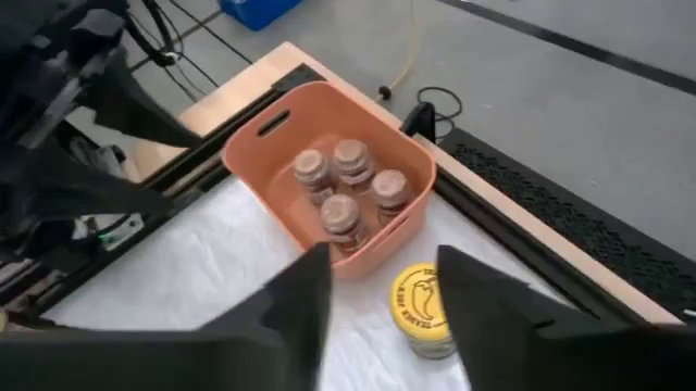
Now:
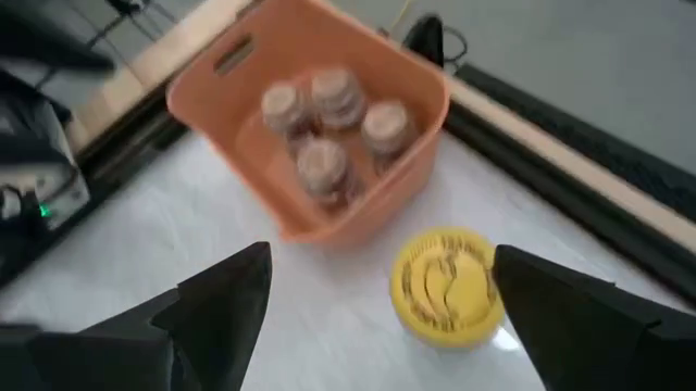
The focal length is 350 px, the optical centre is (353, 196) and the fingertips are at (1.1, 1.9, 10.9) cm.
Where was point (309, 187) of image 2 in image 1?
[328, 229]
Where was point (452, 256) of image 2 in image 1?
[431, 279]
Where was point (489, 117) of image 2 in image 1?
[467, 183]
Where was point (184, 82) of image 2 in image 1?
[234, 141]
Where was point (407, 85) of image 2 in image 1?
[406, 157]
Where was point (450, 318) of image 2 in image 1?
[428, 319]
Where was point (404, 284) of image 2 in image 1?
[399, 297]
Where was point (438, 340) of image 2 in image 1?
[420, 334]
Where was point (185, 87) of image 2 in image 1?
[235, 145]
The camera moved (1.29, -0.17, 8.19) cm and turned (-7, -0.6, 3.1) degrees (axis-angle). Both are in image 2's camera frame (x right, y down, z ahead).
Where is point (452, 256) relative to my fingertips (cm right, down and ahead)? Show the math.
Same point in image 1: (431, 279)
Lens distortion: small
Corrected for the turn = (431, 279) rotated by (7, 0.6, -3.1) degrees = (436, 231)
Disparity in y = 231 - 256 = -25 px
Pixels from centre = 231 - 196 = 35 px
Depth = (focal length × move down - pixels from centre × move ahead) / disparity = (350 × (-0.17) - 35 × 8.19) / (-25) = (-59.5 - 286.65) / (-25) = -346.15 / (-25) = 13.8 cm
Right of the camera = (x - centre x) × depth / focal length = (452 - 353) × 13.8 / 350 = 3.9 cm
Down from the camera = (y - centre y) × depth / focal length = (256 - 196) × 13.8 / 350 = 2.4 cm
Offset = (right, down, depth) - fingertips = (3.9, 2.4, 13.8) - (1.1, 1.9, 10.9) = (2.8, 0.5, 2.9) cm
Between the fingers? no
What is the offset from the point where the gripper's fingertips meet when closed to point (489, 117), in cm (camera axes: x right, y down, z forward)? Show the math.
Same point in image 1: (467, 183)
Lens distortion: small, but the parallax is too slight for a reliable depth
Depth ≈ 28.1 cm
Right of the camera = (x - centre x) × depth / focal length = (489 - 353) × 28.1 / 350 = 10.9 cm
Down from the camera = (y - centre y) × depth / focal length = (117 - 196) × 28.1 / 350 = -6.3 cm
Offset = (right, down, depth) - fingertips = (10.9, -6.3, 28.1) - (1.1, 1.9, 10.9) = (9.8, -8.2, 17.2) cm
Between the fingers? no
